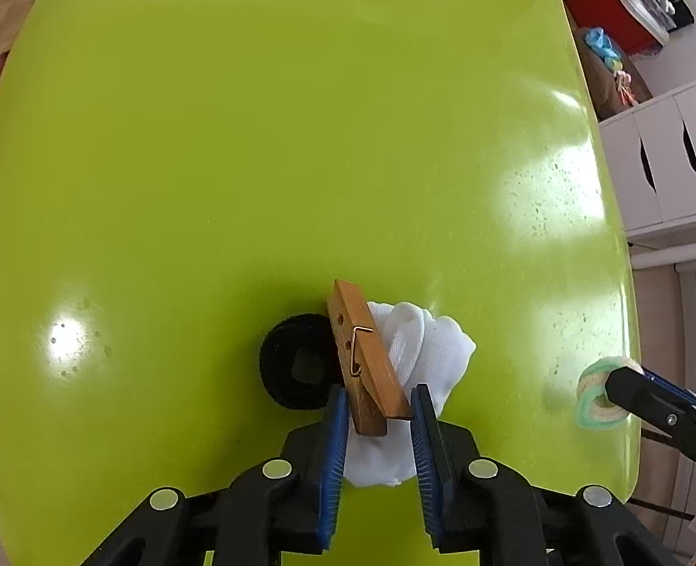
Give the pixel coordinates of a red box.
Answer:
(606, 11)

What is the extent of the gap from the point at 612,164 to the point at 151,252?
1120mm

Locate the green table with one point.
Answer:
(254, 139)

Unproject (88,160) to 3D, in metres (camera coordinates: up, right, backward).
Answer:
(0.054, -0.112, -0.125)

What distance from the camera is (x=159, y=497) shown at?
0.066 metres

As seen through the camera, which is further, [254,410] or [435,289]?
[435,289]

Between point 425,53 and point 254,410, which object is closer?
point 254,410

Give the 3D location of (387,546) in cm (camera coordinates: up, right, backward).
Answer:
(-12.4, 1.6, -14.4)

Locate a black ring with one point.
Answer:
[295, 364]

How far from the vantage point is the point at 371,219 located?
0.543 feet

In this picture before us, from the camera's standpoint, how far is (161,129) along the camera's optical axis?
0.453ft

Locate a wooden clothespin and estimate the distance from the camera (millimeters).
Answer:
[366,358], 118 millimeters

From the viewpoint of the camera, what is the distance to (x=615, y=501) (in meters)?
0.054

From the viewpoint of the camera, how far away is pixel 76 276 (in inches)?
4.71

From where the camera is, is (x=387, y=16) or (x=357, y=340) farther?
(x=387, y=16)

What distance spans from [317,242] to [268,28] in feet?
0.400

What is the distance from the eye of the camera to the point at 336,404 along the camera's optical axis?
106 mm

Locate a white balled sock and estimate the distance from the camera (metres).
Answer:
(424, 351), 0.128 metres

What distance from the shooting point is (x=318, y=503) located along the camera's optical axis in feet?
0.227

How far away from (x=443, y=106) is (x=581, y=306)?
0.154m

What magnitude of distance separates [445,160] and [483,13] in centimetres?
16.4

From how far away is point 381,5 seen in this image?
0.189m
